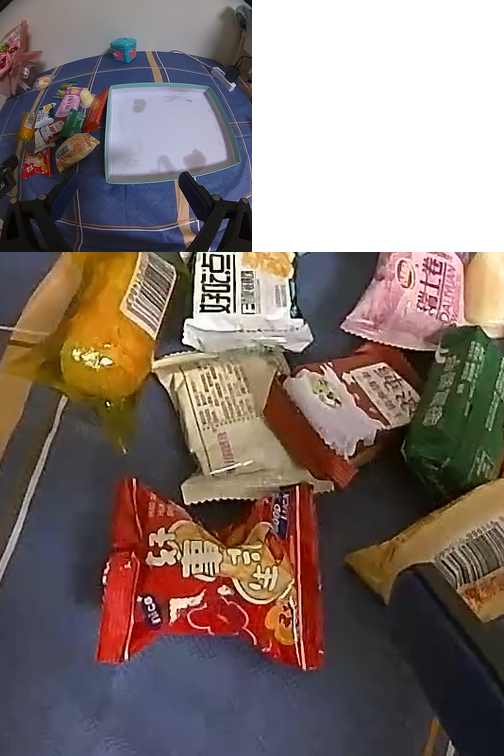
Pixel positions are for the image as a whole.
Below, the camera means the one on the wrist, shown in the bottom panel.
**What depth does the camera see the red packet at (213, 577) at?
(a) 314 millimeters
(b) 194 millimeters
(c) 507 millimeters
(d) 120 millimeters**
(b) 194 millimeters

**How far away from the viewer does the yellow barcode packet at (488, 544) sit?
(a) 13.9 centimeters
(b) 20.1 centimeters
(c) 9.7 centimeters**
(b) 20.1 centimeters

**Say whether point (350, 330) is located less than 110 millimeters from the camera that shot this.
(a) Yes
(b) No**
(b) No

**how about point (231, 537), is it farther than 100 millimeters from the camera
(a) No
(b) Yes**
(b) Yes

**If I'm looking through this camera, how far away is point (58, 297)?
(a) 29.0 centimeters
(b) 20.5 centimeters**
(a) 29.0 centimeters

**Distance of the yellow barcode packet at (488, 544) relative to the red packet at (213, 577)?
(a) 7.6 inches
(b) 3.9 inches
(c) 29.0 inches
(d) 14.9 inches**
(b) 3.9 inches

